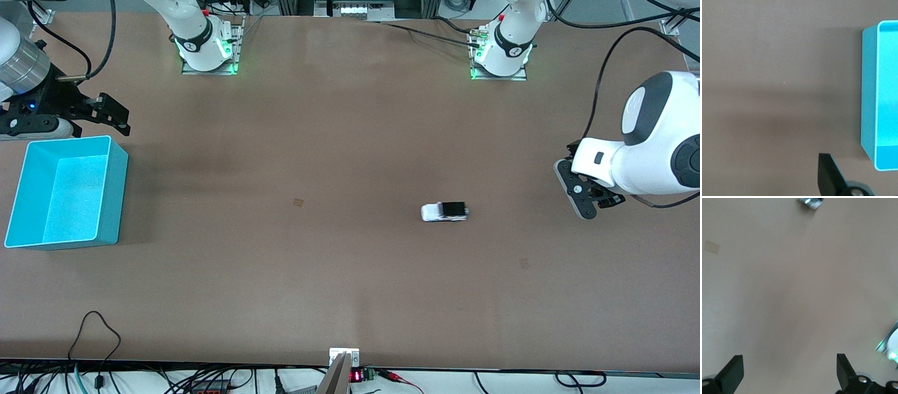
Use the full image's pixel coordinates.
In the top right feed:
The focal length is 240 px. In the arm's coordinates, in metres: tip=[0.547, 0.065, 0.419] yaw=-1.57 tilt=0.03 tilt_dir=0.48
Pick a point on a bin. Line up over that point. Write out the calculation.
Bin: pixel (868, 90)
Going straight down, the gripper lands at: (763, 82)
Offset right in the picture ≈ 0.241 m
Offset up in the picture ≈ -0.017 m
Picture right, in the arm's axes = (cos(yaw), sin(yaw)) = (cos(-1.57), sin(-1.57)) = (0.001, -1.000)
Picture up, in the arm's axes = (-sin(yaw), cos(yaw)) = (1.000, 0.001)
Move = offset right · picture right + offset up · picture up = 0.241 · (0.001, -1.000) + (-0.017) · (1.000, 0.001) = (-0.017, -0.241) m
Target = tip + move = (0.547, 0.065) + (-0.017, -0.241) = (0.530, -0.176) m
Length of the move = √((-0.017)² + (-0.241)²) = 0.242 m
Lined up to begin with (within 0.02 m)? 0.242 ≥ 0.02, so no
